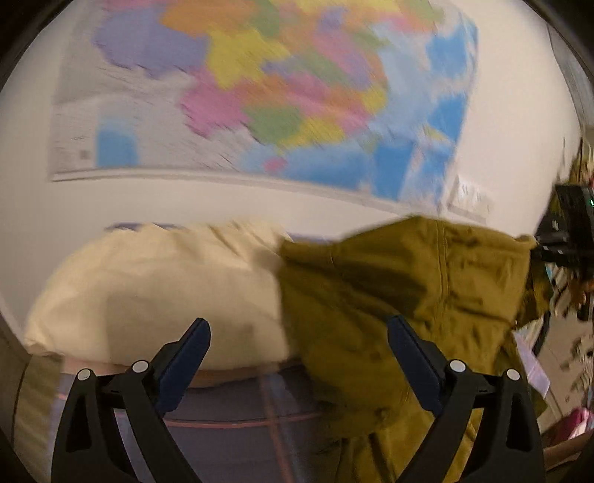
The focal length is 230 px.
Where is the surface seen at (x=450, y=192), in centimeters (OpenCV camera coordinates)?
(42.5, -15.7, 50.1)

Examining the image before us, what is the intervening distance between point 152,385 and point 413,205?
1.895 feet

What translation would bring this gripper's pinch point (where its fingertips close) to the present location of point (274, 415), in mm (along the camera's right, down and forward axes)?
(-25, 157, 79)

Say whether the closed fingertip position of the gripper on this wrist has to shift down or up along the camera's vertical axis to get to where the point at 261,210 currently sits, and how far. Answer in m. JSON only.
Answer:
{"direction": "up", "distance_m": 0.108}

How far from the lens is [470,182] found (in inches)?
19.39

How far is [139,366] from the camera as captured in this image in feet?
0.206

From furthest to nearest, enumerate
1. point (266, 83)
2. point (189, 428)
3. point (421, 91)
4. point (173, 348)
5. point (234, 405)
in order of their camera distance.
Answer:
point (421, 91), point (266, 83), point (234, 405), point (189, 428), point (173, 348)

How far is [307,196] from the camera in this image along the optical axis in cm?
42.6

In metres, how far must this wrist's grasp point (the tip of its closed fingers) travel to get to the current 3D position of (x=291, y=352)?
0.144

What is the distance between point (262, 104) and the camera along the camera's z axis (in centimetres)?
30.1

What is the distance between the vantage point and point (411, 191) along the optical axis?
472 mm

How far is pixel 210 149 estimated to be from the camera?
334mm

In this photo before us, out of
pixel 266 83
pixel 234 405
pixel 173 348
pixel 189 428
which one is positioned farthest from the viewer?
pixel 266 83

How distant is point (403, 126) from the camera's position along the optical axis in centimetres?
37.3

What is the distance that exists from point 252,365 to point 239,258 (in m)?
0.144

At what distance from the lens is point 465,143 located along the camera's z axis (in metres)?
0.418

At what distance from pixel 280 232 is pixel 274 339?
224 millimetres

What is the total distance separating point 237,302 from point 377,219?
376 millimetres

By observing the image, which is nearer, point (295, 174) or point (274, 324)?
point (274, 324)

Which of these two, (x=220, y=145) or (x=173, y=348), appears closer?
(x=173, y=348)

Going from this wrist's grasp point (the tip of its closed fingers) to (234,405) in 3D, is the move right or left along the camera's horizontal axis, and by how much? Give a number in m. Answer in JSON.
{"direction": "left", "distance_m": 0.072}

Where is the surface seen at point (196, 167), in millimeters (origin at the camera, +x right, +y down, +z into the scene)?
(-173, -142, 345)

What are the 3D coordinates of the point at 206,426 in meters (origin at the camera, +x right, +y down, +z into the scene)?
(-0.098, 0.192, 0.176)

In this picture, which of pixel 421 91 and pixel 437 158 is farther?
pixel 437 158

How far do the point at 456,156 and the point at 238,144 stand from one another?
1.711 ft

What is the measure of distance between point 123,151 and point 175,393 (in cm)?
40.8

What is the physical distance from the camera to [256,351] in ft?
0.757
